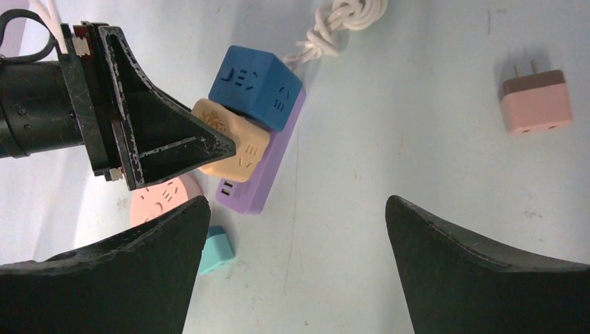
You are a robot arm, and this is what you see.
How far into the scene is the blue cube socket seen at 257,85, counting from the camera (mm)? Leave out the unit. 269
Would a 200mm slot accommodate the blue cube socket seen at 257,85 widthwise? Reply YES or NO. YES.
I'd like the distance from the camera to the beige cube socket seen at 232,168. Report lengths in mm. Leave out the unit. 265
How long would a straight line from the blue cube socket seen at 257,85 to the beige cube socket seen at 232,168 be (mm)? Leave out the unit. 78
